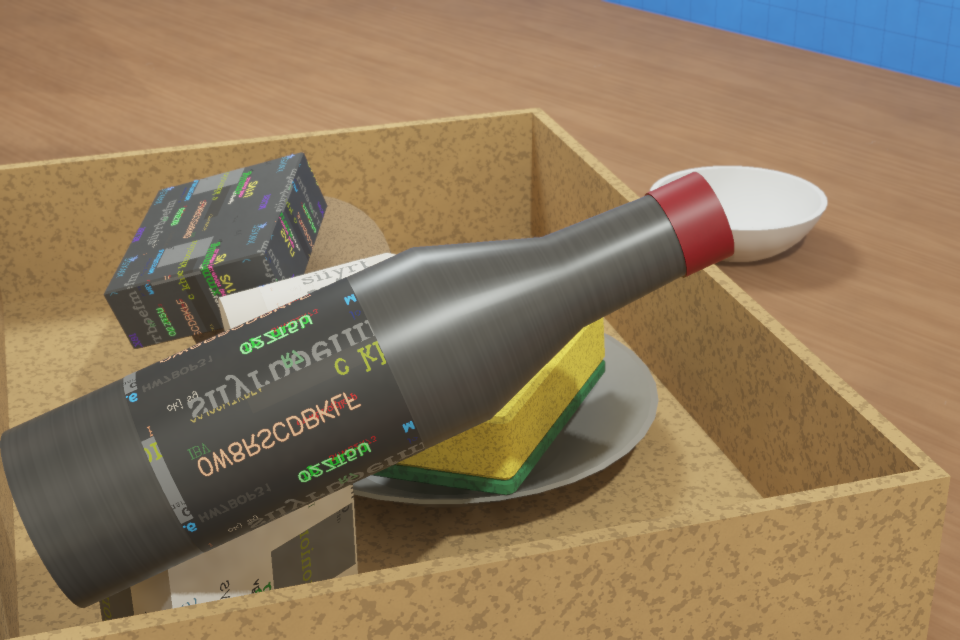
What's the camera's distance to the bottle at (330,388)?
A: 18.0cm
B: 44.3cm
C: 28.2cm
B
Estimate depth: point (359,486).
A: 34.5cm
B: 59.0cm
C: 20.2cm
B
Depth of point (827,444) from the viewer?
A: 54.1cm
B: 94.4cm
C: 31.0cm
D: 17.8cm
A
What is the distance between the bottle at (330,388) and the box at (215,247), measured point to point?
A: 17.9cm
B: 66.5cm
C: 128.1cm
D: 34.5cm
A
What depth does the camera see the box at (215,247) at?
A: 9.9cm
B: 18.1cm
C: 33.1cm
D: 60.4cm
D
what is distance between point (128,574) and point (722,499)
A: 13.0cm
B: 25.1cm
B
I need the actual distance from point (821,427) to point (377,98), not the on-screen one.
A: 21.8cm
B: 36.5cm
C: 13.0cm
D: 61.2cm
D
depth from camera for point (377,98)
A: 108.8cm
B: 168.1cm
A
